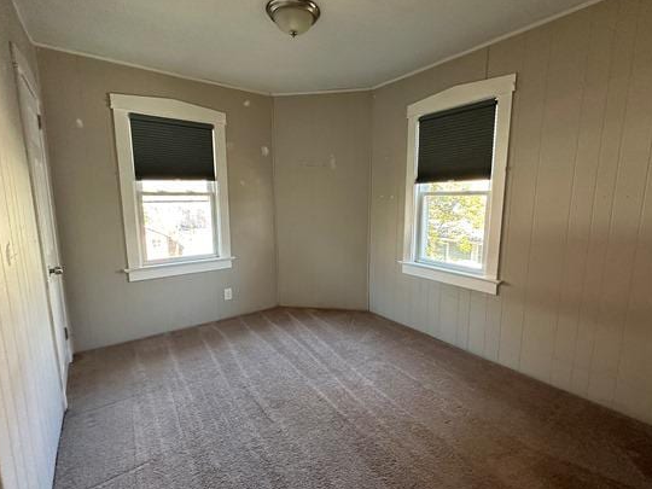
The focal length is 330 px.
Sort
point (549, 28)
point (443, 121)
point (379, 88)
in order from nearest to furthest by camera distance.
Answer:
point (549, 28) < point (443, 121) < point (379, 88)

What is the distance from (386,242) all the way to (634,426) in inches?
90.4

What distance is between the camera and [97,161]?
2838mm

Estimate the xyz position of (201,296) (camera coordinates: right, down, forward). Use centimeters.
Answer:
(-130, 54, 349)

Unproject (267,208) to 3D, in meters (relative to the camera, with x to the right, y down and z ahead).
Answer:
(-0.66, -0.42, 3.80)

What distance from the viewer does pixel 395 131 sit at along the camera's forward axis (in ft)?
10.8

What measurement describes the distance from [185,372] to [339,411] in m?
1.28

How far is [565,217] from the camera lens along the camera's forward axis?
84.4 inches

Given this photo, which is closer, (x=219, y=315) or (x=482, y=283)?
(x=482, y=283)

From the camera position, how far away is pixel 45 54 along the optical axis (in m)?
2.57

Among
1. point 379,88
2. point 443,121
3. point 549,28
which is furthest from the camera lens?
point 379,88

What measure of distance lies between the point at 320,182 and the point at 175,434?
8.79ft

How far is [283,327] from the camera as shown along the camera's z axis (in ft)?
11.2

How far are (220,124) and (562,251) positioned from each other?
3.20m

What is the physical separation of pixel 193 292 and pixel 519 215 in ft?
10.1

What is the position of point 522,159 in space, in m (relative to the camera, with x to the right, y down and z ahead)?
(1.43, -0.62, 2.34)

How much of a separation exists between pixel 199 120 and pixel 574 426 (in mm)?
3797

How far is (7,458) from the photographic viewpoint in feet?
3.55

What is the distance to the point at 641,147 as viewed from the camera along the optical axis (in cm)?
181

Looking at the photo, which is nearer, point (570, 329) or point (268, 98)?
point (570, 329)

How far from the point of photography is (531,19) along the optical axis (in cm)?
213

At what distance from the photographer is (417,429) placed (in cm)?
193

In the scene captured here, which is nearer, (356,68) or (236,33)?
(236,33)
